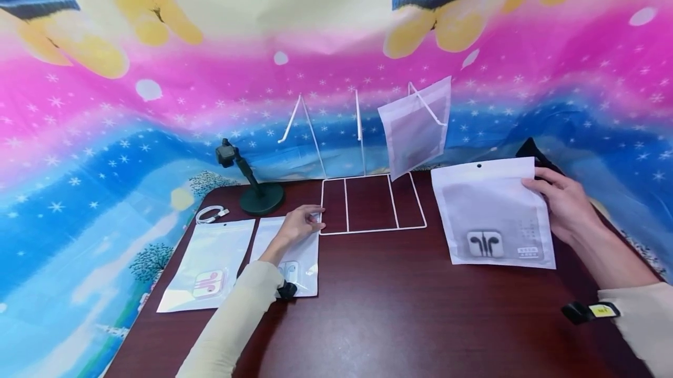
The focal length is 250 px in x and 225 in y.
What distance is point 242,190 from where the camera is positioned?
0.775 meters

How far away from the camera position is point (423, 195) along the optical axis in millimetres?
663

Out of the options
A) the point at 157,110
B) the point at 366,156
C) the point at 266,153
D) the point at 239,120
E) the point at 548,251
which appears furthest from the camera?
the point at 366,156

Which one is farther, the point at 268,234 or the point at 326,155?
the point at 326,155

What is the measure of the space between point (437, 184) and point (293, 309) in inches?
15.33

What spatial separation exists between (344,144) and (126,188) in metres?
0.507

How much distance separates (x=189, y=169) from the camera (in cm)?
69.5

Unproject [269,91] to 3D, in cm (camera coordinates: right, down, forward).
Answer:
(-15.2, -22.9, 53.2)

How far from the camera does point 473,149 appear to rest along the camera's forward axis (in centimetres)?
64.8

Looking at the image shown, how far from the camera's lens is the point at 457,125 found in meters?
0.618

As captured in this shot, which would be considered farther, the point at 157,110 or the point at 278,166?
the point at 278,166

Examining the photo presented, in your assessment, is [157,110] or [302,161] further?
[302,161]

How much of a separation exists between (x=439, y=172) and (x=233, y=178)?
576 mm

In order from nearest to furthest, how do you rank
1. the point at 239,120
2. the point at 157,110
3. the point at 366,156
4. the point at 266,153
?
the point at 157,110 < the point at 239,120 < the point at 266,153 < the point at 366,156

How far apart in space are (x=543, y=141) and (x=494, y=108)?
0.639 feet

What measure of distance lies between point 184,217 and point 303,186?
339 millimetres

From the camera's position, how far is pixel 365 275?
52.5cm

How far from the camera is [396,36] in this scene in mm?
422

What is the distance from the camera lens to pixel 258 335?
18.56 inches

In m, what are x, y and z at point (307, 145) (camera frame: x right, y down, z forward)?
(-0.090, -0.127, 0.662)

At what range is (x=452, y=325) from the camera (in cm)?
44.2

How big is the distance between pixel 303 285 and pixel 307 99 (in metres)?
0.442

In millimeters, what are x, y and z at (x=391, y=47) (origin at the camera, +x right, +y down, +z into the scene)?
(89, -276, 441)
